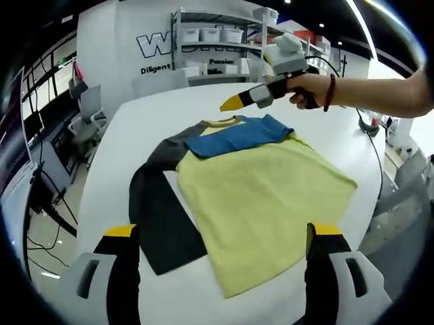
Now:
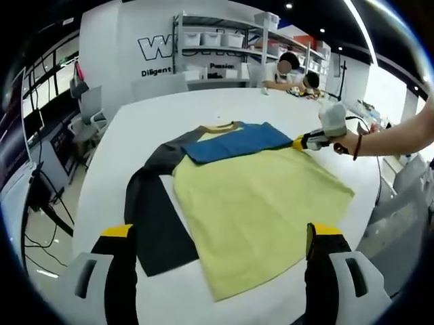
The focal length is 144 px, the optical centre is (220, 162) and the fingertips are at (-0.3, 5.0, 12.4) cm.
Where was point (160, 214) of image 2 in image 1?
[166, 210]
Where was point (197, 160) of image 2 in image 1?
[200, 155]
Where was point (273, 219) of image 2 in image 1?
[280, 213]
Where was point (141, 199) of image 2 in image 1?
[146, 195]
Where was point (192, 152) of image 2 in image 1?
[195, 146]
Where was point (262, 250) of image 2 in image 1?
[271, 244]
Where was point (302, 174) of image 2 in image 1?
[305, 167]
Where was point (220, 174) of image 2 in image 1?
[224, 168]
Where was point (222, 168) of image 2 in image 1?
[226, 163]
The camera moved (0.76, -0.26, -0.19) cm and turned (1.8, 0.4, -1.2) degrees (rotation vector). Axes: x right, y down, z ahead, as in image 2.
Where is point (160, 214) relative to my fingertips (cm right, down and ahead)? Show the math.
Same point in image 1: (166, 210)
Lens distortion: too large to triangulate
Depth ≈ 21.4 cm
Right of the camera ≈ -9.9 cm
Down from the camera ≈ 8.7 cm
Offset = (right, down, depth) − fingertips = (-9.9, 8.7, 21.4) − (-0.3, 5.0, 12.4) = (-9.6, 3.7, 9.0) cm
Between the fingers? no
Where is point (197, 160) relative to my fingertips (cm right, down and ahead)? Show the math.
Same point in image 1: (200, 155)
Lens distortion: small
With the camera's turn undone = (200, 155) rotated by (-1.8, -0.4, 1.2) degrees = (199, 159)
Disparity in x = 199 − 197 = 2 px, too small to triangulate
Depth ≈ 31.8 cm
Right of the camera ≈ -5.0 cm
Down from the camera ≈ -0.3 cm
Offset = (right, down, depth) − fingertips = (-5.0, -0.3, 31.8) − (-0.3, 5.0, 12.4) = (-4.7, -5.3, 19.4) cm
Between the fingers? no
